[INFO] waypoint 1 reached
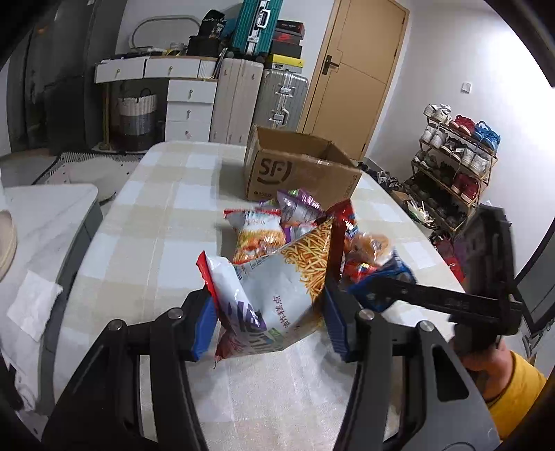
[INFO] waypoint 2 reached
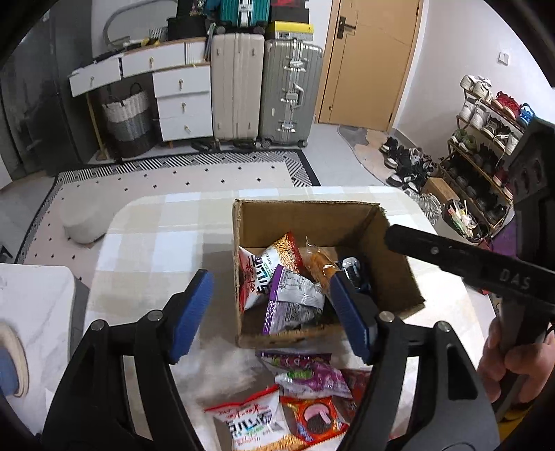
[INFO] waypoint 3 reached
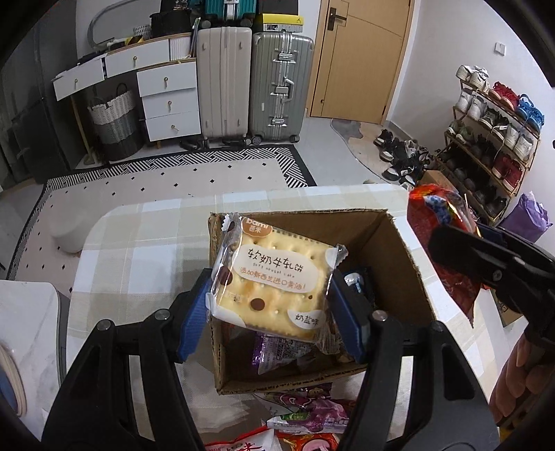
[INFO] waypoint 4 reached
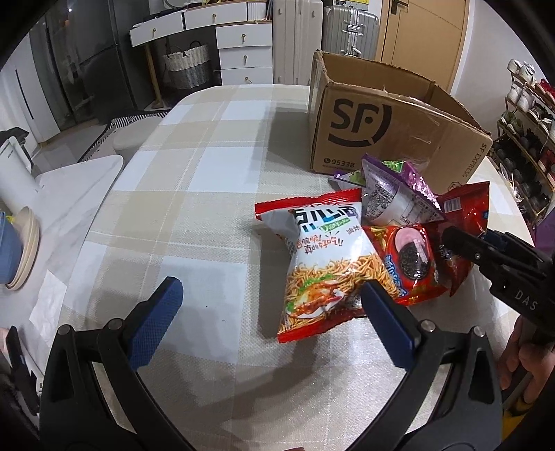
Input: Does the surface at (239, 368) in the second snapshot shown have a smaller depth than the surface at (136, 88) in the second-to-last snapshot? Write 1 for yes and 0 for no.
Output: 1
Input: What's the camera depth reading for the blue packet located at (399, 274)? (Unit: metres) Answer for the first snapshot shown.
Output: About 0.199 m.
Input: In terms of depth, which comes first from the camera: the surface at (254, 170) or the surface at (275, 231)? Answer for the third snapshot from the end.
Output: The surface at (275, 231).
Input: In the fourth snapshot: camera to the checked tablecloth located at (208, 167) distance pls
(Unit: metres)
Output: About 0.270 m.
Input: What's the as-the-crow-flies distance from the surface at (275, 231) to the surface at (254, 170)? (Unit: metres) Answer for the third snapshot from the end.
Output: About 1.116 m.
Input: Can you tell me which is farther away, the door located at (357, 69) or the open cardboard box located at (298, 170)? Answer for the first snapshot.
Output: The door.
